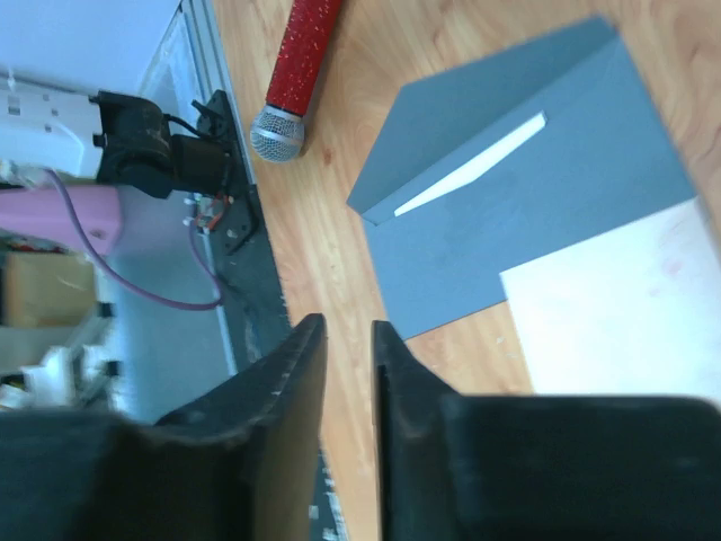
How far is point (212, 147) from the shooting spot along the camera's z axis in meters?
0.542

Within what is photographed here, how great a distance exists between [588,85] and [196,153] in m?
0.398

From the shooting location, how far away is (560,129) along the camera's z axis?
0.925 ft

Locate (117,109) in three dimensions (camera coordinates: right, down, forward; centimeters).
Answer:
(-23.7, -15.7, 47.1)

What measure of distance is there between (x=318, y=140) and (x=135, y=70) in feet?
1.665

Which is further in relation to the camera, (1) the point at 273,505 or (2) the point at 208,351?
(2) the point at 208,351

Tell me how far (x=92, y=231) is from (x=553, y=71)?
81.6 centimetres

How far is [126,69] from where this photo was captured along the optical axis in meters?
0.778

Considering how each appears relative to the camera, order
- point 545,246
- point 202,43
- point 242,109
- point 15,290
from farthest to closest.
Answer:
point 15,290 > point 202,43 > point 242,109 > point 545,246

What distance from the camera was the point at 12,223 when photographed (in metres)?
0.784

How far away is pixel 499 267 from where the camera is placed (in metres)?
0.309

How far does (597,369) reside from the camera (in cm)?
26.3

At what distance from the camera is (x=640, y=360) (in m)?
0.247

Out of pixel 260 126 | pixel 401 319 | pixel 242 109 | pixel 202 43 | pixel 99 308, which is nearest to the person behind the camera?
pixel 401 319

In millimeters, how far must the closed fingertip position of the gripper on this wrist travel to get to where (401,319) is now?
225

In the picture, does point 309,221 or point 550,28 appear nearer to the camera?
point 550,28

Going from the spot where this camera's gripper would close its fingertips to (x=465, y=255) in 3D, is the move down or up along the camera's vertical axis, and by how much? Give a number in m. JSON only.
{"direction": "up", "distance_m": 0.028}

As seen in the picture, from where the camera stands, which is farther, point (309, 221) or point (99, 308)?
point (99, 308)

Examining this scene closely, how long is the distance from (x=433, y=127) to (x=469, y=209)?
0.070m

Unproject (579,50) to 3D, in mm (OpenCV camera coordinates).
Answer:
(126, -127, 274)

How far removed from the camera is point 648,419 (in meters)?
0.033

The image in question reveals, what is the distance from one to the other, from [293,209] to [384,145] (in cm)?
13.5

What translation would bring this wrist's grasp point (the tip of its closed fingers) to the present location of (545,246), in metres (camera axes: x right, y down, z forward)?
(0.114, -0.032, 0.137)

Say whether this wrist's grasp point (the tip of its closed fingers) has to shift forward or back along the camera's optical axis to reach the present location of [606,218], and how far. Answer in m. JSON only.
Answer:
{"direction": "forward", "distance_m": 0.112}

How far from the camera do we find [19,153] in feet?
1.406

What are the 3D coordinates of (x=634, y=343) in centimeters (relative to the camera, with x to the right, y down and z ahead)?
(14.3, 3.8, 24.9)

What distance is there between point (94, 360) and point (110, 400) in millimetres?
104
